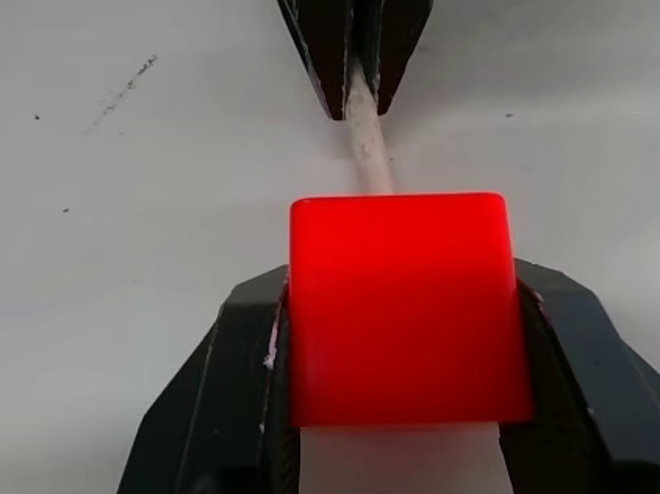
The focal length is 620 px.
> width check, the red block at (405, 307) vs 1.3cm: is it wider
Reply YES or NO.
YES
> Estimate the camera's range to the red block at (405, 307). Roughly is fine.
Approx. 0.08m
